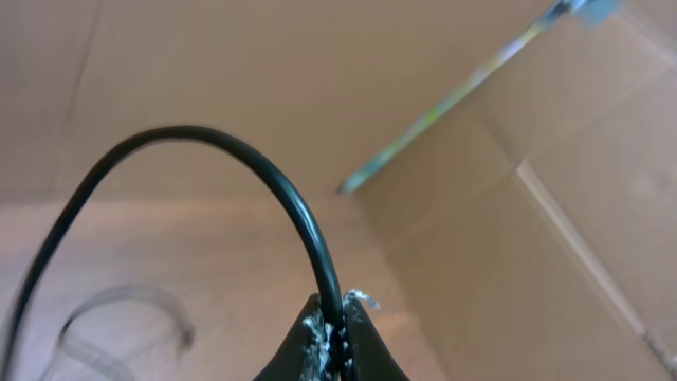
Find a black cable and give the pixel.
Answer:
[264,175]

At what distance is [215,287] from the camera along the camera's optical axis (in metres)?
0.637

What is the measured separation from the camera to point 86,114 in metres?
0.451

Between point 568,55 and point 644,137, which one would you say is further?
point 568,55

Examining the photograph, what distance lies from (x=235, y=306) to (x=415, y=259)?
49.6 centimetres

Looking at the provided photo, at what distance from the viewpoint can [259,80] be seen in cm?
53.7

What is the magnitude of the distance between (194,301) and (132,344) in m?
0.112

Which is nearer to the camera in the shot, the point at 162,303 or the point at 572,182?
the point at 162,303

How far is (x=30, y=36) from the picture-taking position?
1.144 ft

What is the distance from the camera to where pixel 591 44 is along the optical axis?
66.7cm

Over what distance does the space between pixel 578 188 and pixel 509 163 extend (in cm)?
14.2

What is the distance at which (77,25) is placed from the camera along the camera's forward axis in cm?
35.8

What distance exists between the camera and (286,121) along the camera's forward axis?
0.653 metres

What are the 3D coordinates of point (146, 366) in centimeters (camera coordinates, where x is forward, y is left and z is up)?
(50.1, 28.5, -25.9)

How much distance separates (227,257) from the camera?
0.687 meters

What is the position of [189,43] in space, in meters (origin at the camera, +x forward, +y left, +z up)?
(0.432, 0.190, 0.186)

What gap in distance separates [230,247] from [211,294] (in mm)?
110

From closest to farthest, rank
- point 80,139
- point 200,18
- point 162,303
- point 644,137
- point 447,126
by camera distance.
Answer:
point 200,18 → point 80,139 → point 162,303 → point 644,137 → point 447,126
